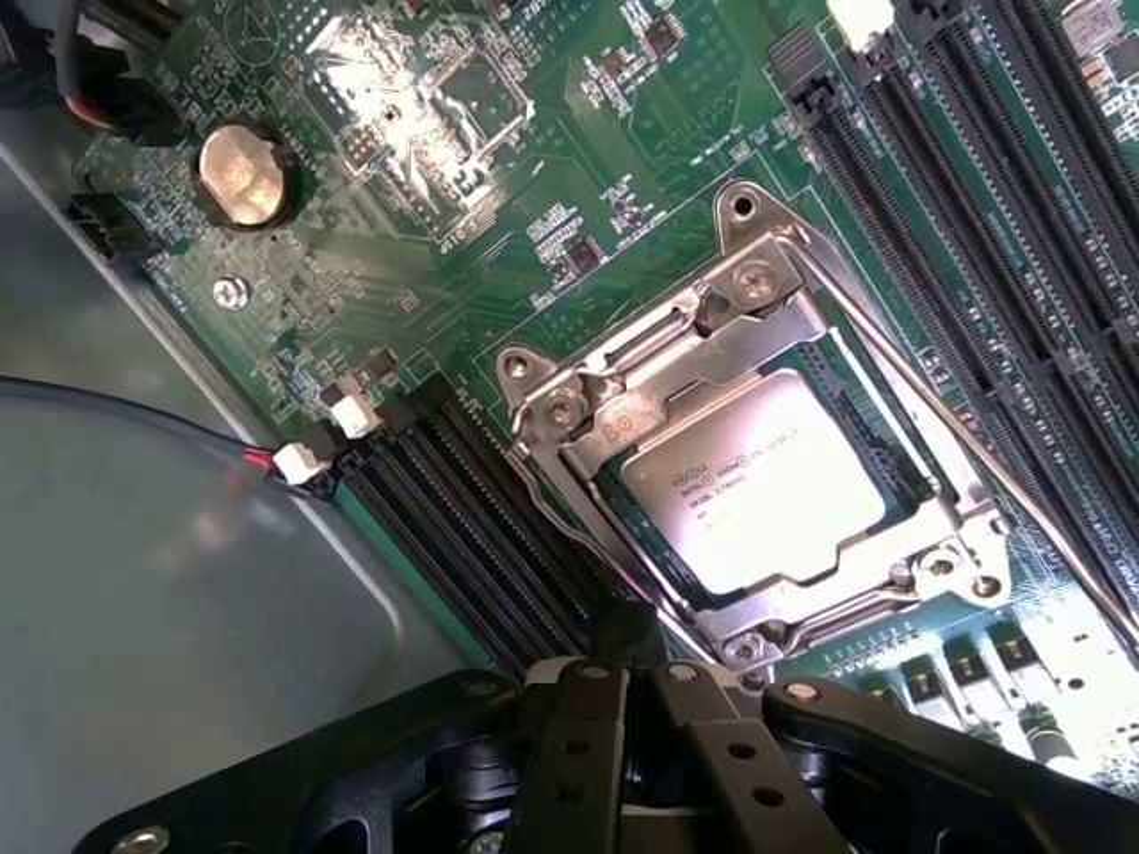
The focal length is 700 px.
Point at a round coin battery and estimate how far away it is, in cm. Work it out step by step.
Pixel: (246, 173)
Opposite edges: (212, 131), (276, 213)
Size in the image = √((276 - 212)² + (213 - 131)²) = 104 px
Physical size ≈ 2.1 cm
Depth = focal length · physical size / size in the image = 700 · 2.1 / 104 = 14.1 cm
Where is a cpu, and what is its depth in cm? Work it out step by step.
Pixel: (775, 490)
Opposite edges: (674, 550), (844, 436)
Size in the image = √((844 - 674)² + (550 - 436)²) = 205 px
Physical size ≈ 4.3 cm
Depth = focal length · physical size / size in the image = 700 · 4.3 / 205 = 14.7 cm
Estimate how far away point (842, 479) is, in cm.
14.0
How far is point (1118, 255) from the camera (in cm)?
11.8
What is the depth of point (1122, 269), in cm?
11.9
